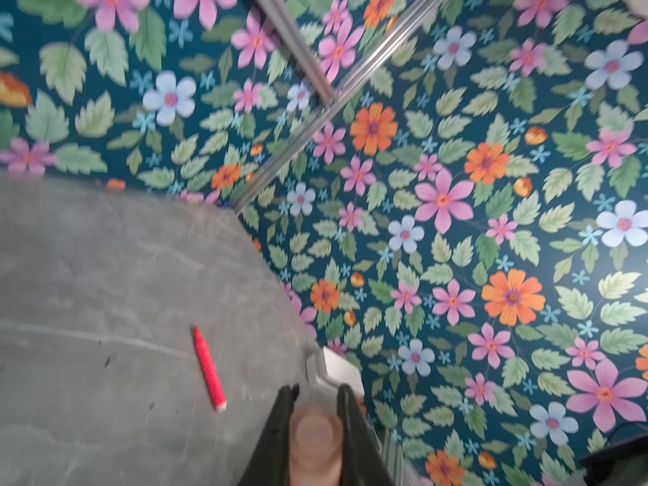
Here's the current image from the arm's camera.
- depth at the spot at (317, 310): 30.7 inches.
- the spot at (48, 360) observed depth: 10.5 inches.
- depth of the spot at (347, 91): 27.8 inches.
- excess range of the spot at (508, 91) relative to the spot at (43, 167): 8.8 inches.
